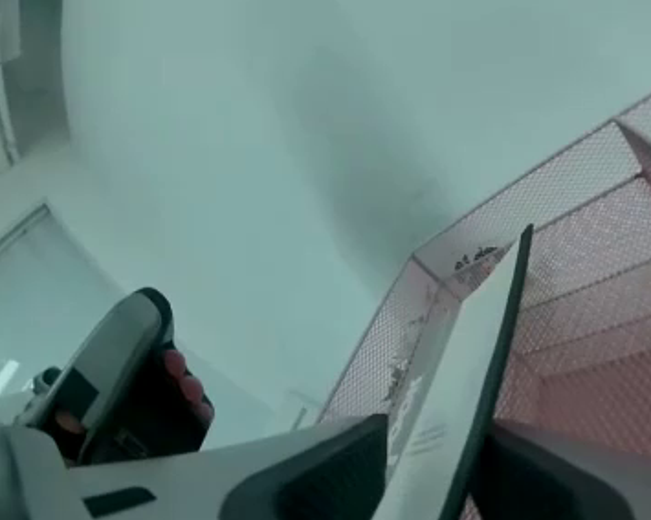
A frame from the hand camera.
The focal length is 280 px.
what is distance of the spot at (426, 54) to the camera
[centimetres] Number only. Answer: 33.8
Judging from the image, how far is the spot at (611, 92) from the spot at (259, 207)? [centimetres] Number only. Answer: 72.4
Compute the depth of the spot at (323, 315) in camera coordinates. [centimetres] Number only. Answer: 80.4
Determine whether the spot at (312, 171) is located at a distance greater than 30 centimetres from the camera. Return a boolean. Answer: true
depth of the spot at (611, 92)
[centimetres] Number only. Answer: 21.3
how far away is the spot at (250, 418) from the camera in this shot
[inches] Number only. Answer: 45.7
